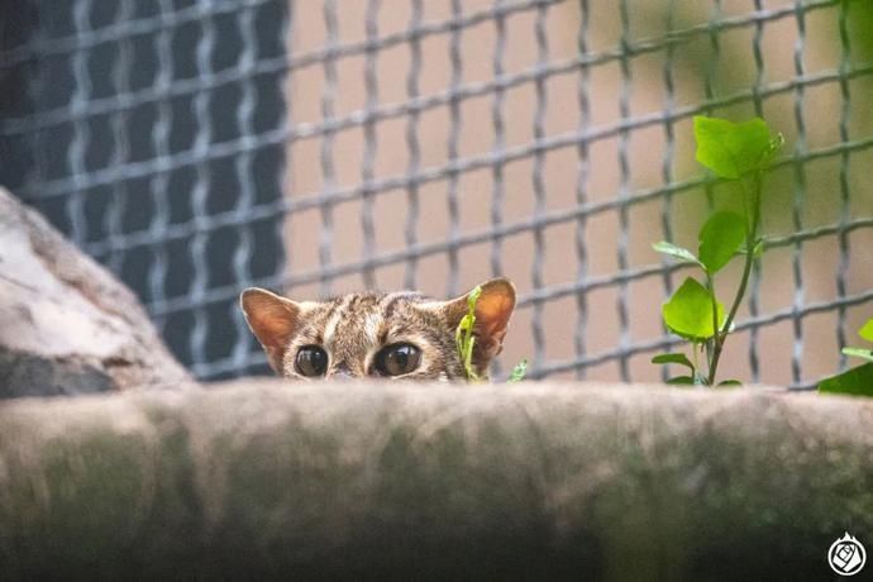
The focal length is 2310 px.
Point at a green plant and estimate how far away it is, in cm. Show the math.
Pixel: (718, 246)
Opposite edges: (690, 382), (745, 122)
Size in pixels = √((745 − 690)² + (382 − 122)²) = 266 px
True size ≈ 11.5 cm
Distance = focal length × true size ÷ size in pixels = 2310 × 11.5 ÷ 266 = 99.9 cm
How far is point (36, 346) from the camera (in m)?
1.330
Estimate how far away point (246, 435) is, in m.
0.736
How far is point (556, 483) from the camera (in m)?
0.736
